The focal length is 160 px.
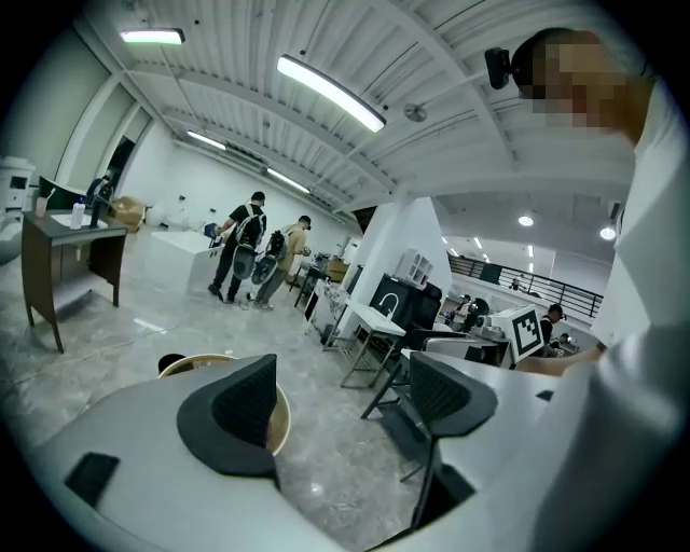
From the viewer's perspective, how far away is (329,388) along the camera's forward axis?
1.48m

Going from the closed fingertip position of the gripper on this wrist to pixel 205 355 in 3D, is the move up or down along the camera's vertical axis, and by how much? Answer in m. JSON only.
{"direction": "down", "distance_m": 0.364}

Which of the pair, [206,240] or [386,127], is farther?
[206,240]

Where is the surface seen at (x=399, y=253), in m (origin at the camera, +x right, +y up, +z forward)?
(1.273, 0.543, 3.710)

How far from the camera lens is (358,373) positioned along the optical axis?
1959mm

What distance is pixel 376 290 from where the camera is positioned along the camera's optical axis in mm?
2532

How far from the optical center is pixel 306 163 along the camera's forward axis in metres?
3.37

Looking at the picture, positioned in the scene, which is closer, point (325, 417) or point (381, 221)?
point (325, 417)

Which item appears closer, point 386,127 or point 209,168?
point 386,127

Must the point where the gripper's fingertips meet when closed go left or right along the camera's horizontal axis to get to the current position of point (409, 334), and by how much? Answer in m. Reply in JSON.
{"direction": "right", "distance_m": 0.713}

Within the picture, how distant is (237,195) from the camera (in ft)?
14.29

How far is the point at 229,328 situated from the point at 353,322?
1697 millimetres

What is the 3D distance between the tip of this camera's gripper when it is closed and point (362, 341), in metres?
2.37

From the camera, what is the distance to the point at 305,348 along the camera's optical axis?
2.02 meters

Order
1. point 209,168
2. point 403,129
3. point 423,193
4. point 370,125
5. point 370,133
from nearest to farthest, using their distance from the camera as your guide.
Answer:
1. point 370,125
2. point 403,129
3. point 370,133
4. point 423,193
5. point 209,168

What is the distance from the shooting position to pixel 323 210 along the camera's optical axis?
208.16 inches

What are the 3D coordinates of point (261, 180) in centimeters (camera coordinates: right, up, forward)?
(-270.8, 311.9, 448.6)

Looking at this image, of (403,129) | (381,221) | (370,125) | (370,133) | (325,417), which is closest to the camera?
(325,417)

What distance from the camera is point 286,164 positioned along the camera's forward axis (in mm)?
3420

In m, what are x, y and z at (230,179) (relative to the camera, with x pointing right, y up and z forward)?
(-3.671, 3.116, 4.113)

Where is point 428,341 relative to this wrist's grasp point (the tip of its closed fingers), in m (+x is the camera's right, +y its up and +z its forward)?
(0.098, -0.029, 0.077)

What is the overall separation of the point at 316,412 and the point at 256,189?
5.87 m

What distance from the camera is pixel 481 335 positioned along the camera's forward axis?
7.86 inches

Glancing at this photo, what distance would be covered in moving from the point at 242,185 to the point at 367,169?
4.28 m

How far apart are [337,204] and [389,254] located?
3279 mm

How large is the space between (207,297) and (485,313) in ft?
10.86

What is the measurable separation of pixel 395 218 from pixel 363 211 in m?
2.10
